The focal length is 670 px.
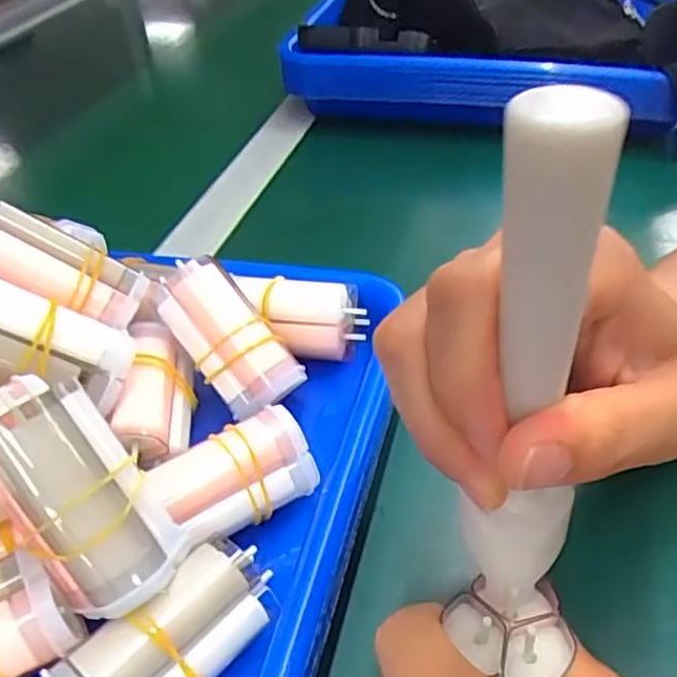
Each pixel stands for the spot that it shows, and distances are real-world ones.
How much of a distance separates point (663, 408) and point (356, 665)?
6.17 inches

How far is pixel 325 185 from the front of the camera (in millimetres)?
555

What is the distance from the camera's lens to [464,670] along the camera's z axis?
14.1 centimetres

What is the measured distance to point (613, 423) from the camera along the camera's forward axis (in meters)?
0.144

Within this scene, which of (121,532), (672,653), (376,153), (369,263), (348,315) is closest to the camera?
(121,532)

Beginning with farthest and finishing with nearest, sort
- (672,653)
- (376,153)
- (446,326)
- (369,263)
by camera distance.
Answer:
1. (369,263)
2. (376,153)
3. (672,653)
4. (446,326)

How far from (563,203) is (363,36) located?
0.467 m

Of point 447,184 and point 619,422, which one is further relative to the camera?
point 447,184

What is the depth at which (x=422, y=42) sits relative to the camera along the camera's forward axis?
0.521 m

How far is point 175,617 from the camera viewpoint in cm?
19.1

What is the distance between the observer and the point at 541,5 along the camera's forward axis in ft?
1.787

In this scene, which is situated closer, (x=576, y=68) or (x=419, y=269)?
(x=576, y=68)

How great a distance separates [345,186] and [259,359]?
0.322 metres

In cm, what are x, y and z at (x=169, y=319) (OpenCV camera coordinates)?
(-6.8, -0.7, 28.1)

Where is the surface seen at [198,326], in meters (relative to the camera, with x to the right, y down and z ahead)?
(-0.056, -0.004, 0.275)

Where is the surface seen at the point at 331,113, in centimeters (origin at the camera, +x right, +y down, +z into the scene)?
(-0.5, -18.3, 56.8)

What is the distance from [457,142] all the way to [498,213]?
3.07 inches

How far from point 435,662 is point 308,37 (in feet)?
1.659

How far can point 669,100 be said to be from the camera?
474mm

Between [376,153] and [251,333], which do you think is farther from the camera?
[376,153]

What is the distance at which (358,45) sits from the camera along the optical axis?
0.530 m

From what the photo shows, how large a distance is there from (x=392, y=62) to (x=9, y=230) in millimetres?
349

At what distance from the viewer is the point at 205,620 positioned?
19.5cm
